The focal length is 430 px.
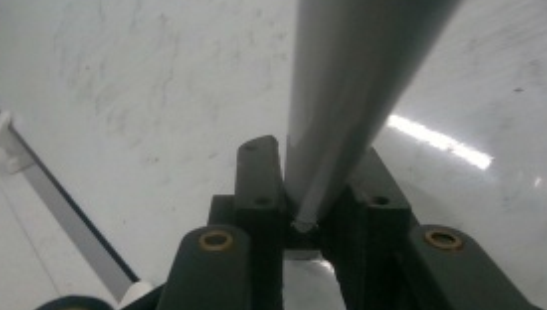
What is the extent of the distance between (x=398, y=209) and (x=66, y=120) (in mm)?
192

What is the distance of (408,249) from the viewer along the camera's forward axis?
73 millimetres

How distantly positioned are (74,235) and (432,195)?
185 millimetres

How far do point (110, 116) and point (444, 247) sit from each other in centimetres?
16.5

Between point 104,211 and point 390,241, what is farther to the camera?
point 104,211

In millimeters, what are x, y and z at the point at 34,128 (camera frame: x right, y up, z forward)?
(-132, 15, 235)

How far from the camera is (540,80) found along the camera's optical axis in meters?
0.102

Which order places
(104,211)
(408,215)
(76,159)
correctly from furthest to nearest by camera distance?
(76,159) > (104,211) > (408,215)

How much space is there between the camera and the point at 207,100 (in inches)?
6.40

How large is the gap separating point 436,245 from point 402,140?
0.163 feet

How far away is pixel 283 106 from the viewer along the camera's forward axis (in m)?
0.142

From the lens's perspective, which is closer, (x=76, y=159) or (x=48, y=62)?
(x=76, y=159)

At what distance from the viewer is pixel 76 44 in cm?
23.0

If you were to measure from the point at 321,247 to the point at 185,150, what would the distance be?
82 mm

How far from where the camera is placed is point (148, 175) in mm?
171

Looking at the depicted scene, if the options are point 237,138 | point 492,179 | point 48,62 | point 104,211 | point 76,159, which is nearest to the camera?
point 492,179

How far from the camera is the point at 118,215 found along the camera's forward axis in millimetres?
176

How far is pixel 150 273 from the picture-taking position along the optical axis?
15.8 cm

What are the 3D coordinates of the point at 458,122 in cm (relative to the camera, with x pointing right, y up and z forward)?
(4.7, 0.8, 11.0)

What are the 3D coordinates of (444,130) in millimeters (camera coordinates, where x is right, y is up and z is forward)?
(44, 6, 112)

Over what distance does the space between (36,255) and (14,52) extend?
0.140 meters

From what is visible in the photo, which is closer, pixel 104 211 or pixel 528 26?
pixel 528 26

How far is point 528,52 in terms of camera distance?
0.344 feet
